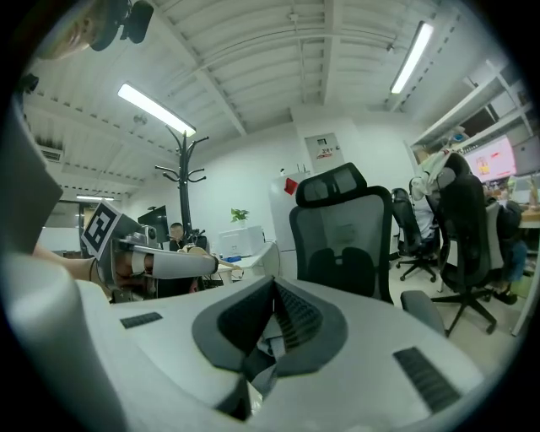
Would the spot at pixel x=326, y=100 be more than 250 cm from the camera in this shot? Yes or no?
No.
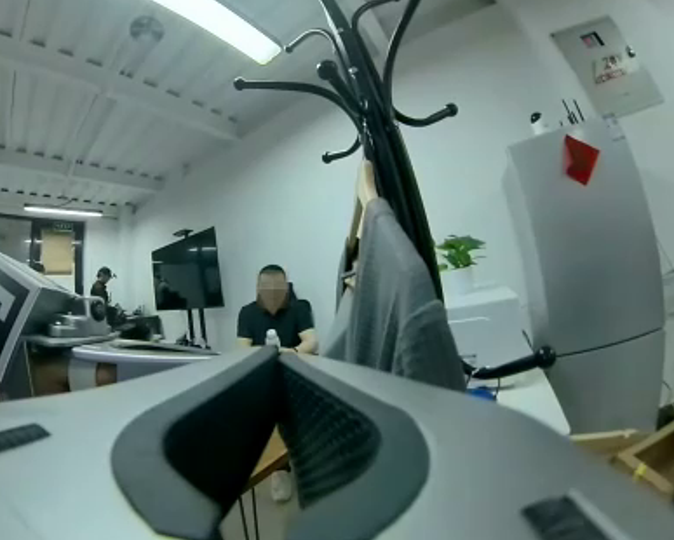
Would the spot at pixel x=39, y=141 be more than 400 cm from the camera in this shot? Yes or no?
No.
